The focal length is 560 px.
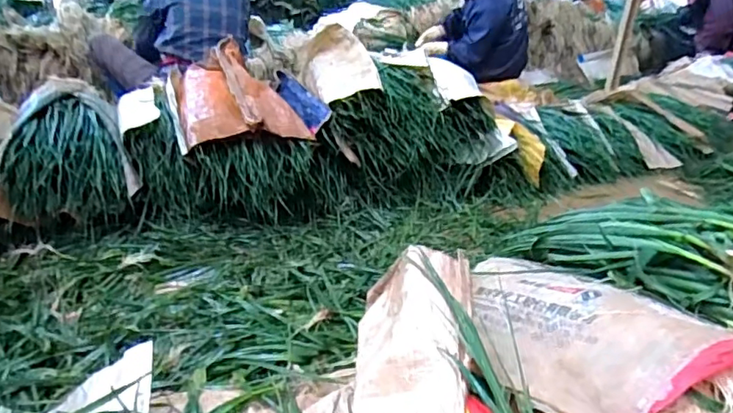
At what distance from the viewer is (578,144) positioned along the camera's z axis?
2371mm

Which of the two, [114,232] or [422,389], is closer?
[422,389]

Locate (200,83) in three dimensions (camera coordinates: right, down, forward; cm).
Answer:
(-55.9, -41.6, 187.7)

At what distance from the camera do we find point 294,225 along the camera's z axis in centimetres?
171.4

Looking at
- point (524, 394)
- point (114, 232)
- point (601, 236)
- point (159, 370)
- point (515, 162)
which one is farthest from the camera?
point (515, 162)

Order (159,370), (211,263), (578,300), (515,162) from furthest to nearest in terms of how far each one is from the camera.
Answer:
(515,162) > (211,263) > (159,370) > (578,300)

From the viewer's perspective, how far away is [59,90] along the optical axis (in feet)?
5.617

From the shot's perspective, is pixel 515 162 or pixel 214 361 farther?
pixel 515 162

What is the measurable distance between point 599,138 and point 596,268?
1.874 metres

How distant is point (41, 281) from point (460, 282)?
0.978 meters

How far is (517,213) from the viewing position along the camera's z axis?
6.611 feet

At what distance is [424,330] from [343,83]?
1.230 m

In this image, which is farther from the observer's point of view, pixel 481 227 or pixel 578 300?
pixel 481 227

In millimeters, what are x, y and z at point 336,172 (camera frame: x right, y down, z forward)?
(-95, -109, 1779)

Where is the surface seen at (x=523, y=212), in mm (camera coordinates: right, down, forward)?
(578, 20, 2048)

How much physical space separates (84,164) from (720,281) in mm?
1473

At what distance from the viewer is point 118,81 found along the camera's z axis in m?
2.396

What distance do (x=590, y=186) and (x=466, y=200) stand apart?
0.689 meters

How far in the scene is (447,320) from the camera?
747 millimetres

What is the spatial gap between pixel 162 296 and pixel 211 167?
0.479 meters

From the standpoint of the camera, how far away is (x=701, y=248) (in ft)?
2.227

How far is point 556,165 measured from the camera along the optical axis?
7.648ft

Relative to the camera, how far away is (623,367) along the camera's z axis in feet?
1.818
